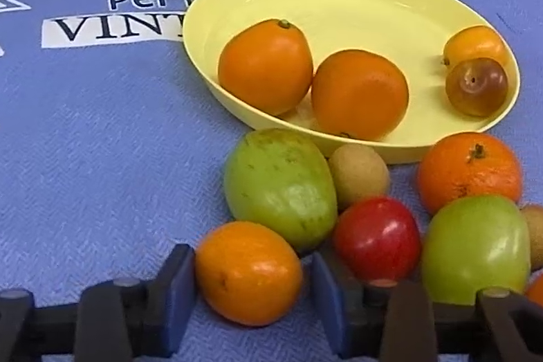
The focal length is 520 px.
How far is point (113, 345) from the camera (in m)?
0.08
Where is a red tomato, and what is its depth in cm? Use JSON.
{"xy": [377, 237], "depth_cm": 15.7}
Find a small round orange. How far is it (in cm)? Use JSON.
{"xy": [247, 270], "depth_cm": 14.2}
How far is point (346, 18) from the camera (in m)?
0.32
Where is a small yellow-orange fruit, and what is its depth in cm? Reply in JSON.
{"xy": [476, 43], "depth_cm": 25.6}
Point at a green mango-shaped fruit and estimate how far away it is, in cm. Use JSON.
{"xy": [279, 188], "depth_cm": 17.0}
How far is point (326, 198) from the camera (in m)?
0.17
